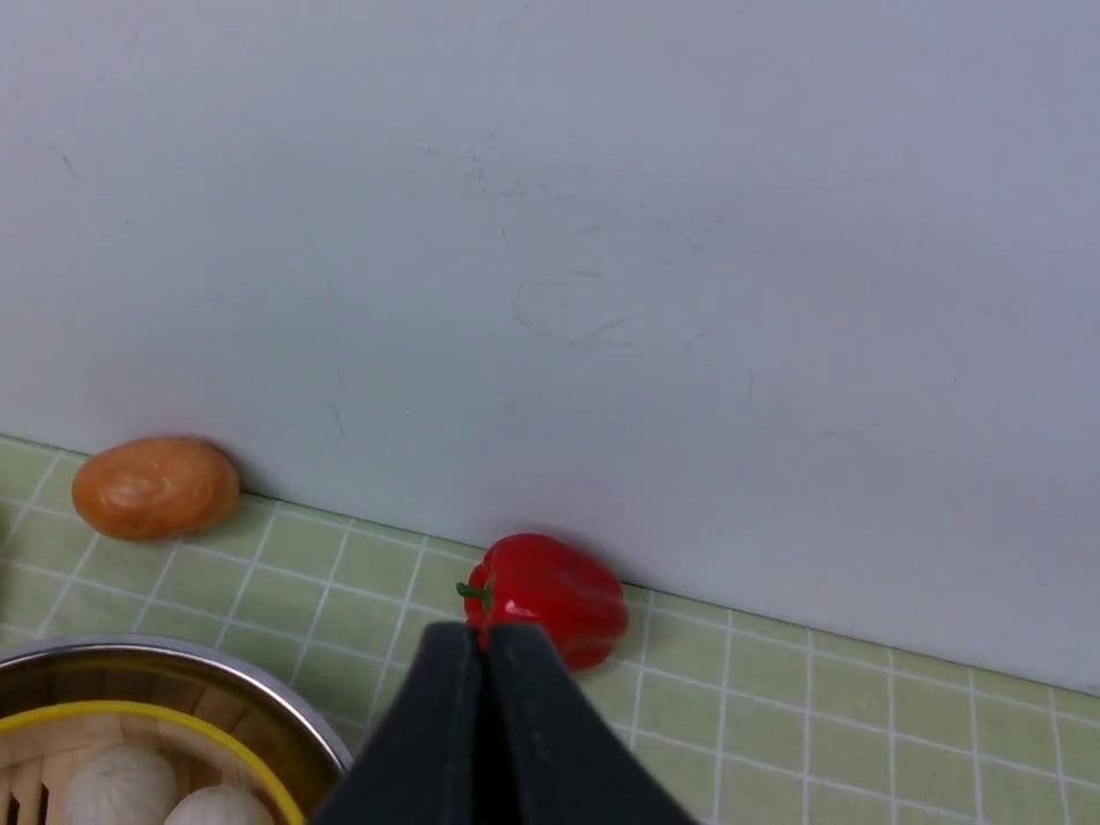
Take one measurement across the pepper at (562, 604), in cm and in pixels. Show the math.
Real size: about 9.1 cm
Edges: (469, 580), (627, 621)
Apparent size = sqrt((627 - 469)^2 + (621 - 580)^2) = 163 px
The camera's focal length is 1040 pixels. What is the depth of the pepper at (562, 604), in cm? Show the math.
Depth = focal length * real size / apparent size = 1040 * 9.1 / 163 = 58.1 cm
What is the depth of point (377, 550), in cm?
64.2
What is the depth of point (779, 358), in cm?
46.7
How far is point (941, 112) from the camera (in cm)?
36.1
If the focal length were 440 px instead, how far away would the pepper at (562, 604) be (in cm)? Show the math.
Depth = focal length * real size / apparent size = 440 * 9.1 / 163 = 24.6 cm
